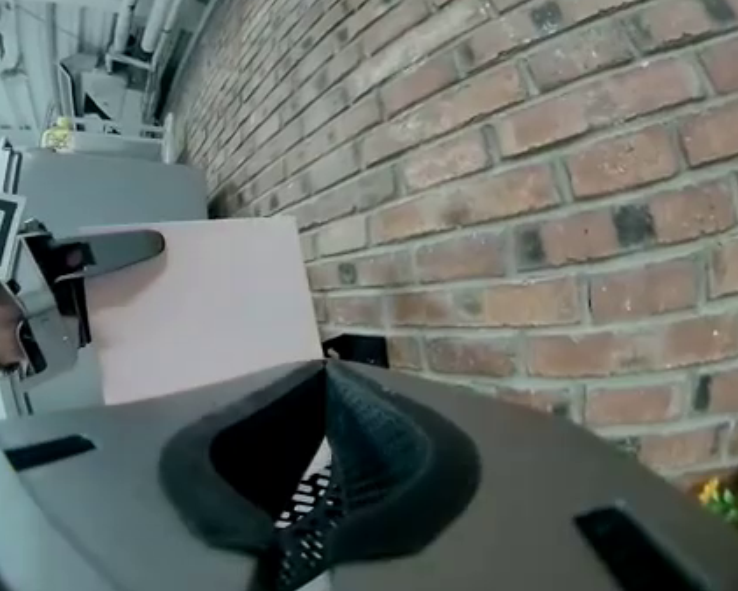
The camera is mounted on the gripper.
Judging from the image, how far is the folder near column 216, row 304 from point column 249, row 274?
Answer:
It comes to 44 mm.
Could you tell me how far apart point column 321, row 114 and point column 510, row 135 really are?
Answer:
Looks like 314 mm.
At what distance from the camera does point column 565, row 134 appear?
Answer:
About 202 mm from the camera.
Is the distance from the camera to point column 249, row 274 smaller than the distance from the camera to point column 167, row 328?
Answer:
no
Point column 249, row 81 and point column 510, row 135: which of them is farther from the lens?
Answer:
Point column 249, row 81 sits farther back.
